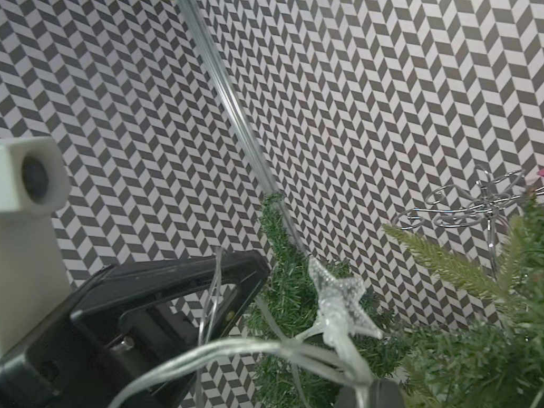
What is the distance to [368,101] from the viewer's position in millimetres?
662

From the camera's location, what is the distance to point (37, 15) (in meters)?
0.74

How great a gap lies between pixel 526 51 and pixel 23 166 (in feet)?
1.86

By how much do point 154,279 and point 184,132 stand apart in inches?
29.15

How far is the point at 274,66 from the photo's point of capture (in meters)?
0.82

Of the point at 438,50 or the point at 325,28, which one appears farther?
the point at 325,28

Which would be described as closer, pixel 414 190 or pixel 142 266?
pixel 142 266

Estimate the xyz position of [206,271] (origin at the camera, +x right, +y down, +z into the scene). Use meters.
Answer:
(-0.031, 0.031, 0.188)

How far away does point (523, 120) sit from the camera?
1.563 ft

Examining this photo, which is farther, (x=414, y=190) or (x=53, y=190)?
(x=414, y=190)

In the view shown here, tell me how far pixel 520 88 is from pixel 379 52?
240 mm

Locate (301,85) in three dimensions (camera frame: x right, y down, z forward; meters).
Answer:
(0.071, -0.245, 0.778)

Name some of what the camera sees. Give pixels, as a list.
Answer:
- star bulb (342, 300)

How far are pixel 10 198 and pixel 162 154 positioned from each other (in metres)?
0.71

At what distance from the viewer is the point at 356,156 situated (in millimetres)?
739

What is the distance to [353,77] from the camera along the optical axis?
669mm

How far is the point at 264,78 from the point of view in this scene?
855 millimetres

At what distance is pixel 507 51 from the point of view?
459mm
